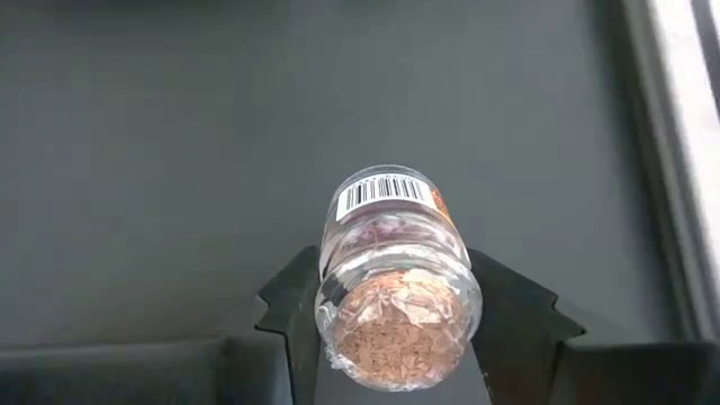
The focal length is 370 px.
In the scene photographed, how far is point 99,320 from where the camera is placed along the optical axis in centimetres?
21.5

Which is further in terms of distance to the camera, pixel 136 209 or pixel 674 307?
pixel 674 307

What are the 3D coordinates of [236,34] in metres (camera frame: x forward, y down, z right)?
(0.237, -0.111, -0.082)

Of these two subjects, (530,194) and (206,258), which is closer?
(206,258)

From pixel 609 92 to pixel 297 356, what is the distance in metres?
0.290

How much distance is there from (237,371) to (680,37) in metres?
0.340

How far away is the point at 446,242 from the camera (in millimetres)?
78

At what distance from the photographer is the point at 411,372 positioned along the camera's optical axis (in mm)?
72

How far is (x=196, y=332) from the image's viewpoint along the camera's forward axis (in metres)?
0.219

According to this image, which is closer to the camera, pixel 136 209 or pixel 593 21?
pixel 136 209

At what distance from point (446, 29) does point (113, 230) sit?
253mm

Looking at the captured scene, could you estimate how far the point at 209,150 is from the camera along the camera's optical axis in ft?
0.753

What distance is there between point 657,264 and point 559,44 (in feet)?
0.556

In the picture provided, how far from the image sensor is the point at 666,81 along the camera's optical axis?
0.245 m

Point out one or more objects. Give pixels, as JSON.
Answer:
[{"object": "small clear cork-topped jar", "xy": [393, 280]}]

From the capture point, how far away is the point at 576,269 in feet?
0.803

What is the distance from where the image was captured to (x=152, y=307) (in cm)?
21.8

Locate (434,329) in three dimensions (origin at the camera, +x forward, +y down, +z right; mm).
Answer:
(69, 24, 14)
